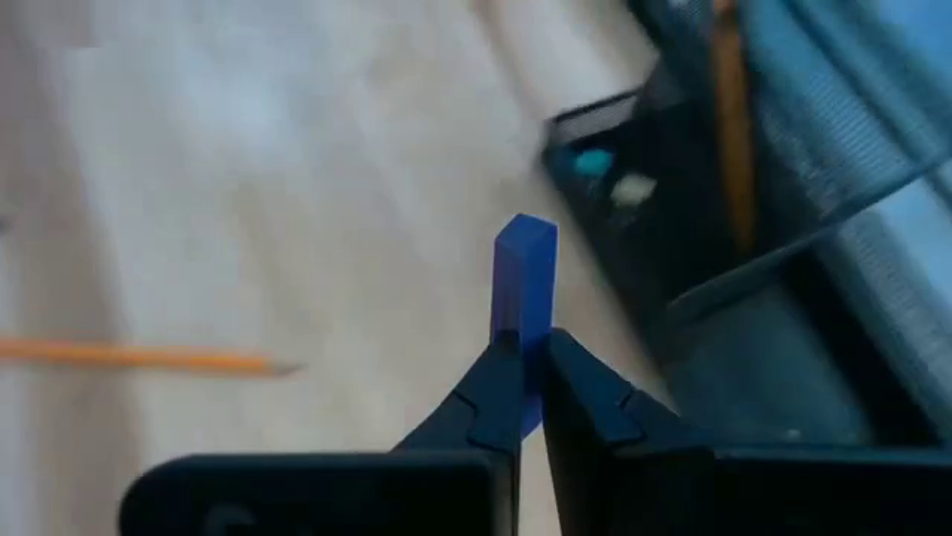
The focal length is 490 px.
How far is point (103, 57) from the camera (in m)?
0.26
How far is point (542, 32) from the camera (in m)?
0.30
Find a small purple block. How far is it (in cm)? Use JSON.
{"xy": [527, 240], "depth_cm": 9.4}
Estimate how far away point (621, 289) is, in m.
0.24
